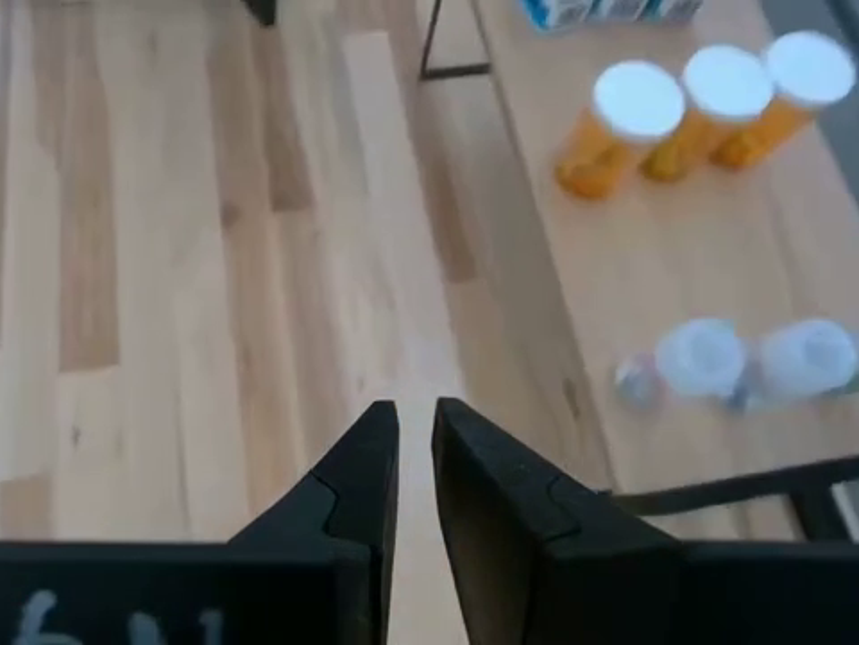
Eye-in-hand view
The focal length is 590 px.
If the photo were read like a map with north at the top, which of the white bottle at column 806, row 355 or the white cap at column 637, row 97 would be further north?
The white cap
If air were blown at the white bottle at column 806, row 355 from the outside inward toward the photo's middle, which way would the white bottle at column 806, row 355 be pushed, left or right?
Left
If the gripper is at the image centre, which way, right or left, must it move in the image to get away from the white cap at column 637, row 97?
Left
Right or left: which direction should I push the white bottle at column 806, row 355 to widen its gap from the photo's centre line?
Right
